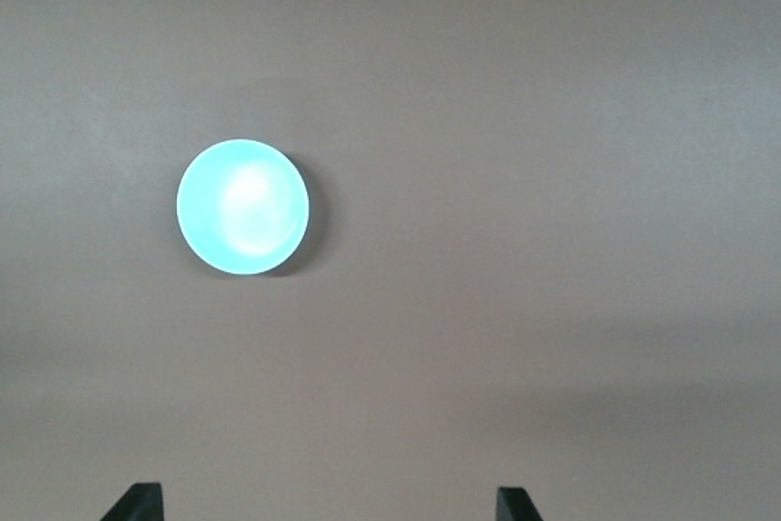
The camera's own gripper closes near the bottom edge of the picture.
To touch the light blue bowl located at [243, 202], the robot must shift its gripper 10.8cm to the left, 10.2cm up and 38.9cm forward.
